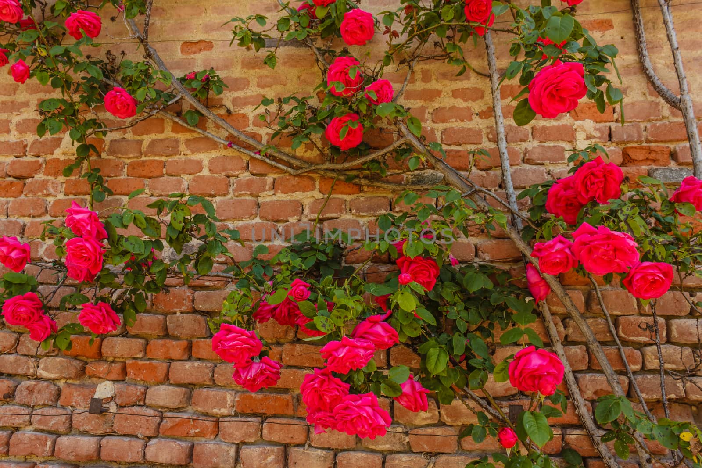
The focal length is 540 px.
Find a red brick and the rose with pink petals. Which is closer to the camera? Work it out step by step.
Red brick: at (265, 403), depth ≈ 136.4 cm
Rose with pink petals: at (361, 416), depth ≈ 103.4 cm
Depths: 103.4 < 136.4
Closer: rose with pink petals
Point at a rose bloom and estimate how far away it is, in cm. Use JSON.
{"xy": [604, 250], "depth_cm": 103.3}
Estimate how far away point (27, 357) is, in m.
1.464
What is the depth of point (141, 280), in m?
1.304
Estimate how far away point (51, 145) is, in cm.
157.1
